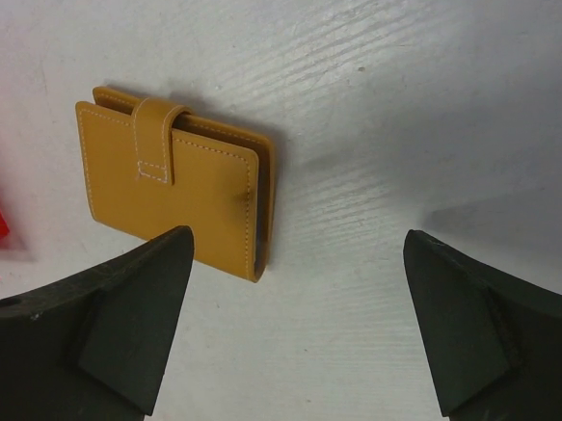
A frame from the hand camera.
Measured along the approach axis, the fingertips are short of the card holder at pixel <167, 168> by 3.7 cm.
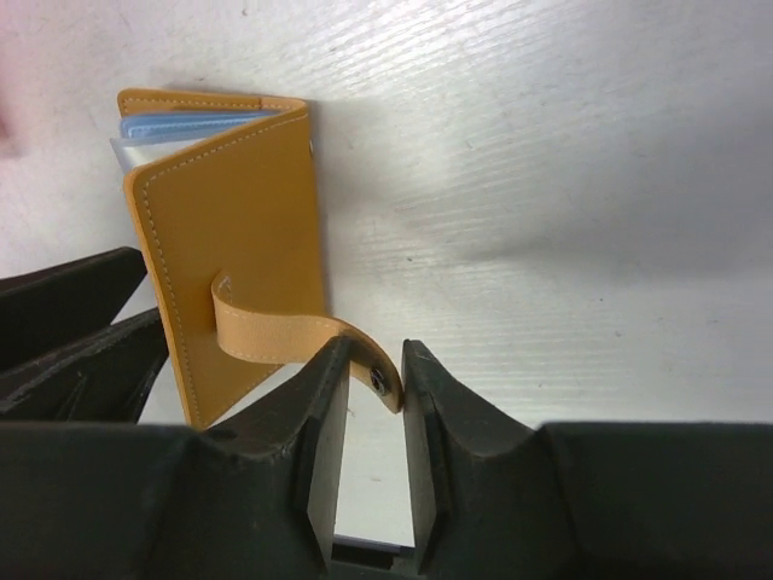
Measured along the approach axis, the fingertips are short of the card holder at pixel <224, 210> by 3.4 cm.
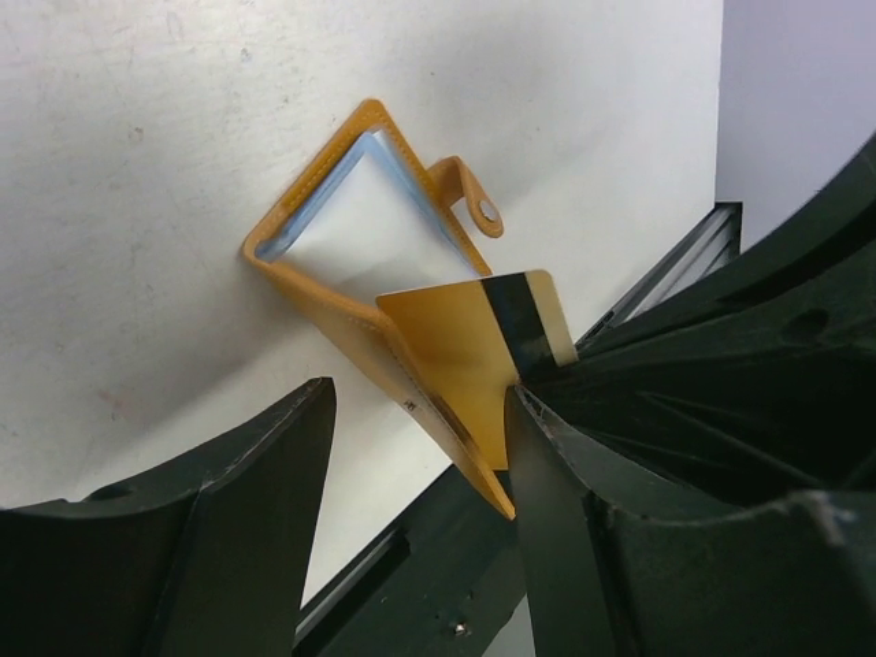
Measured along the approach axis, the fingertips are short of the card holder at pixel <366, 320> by 1.7 cm.
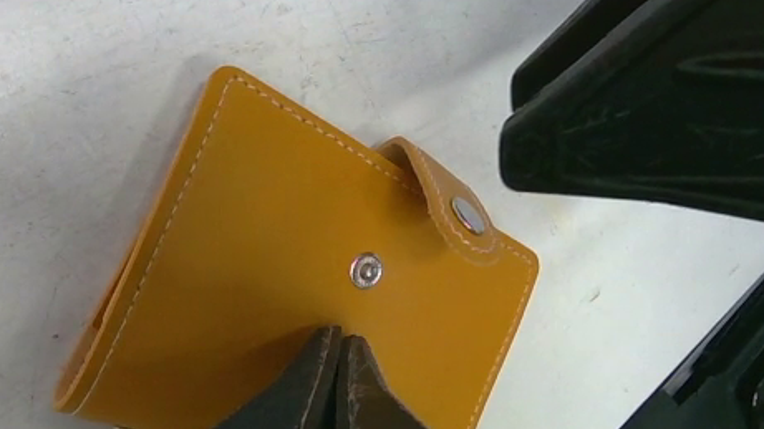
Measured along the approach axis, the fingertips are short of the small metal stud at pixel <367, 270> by 1.7 cm.
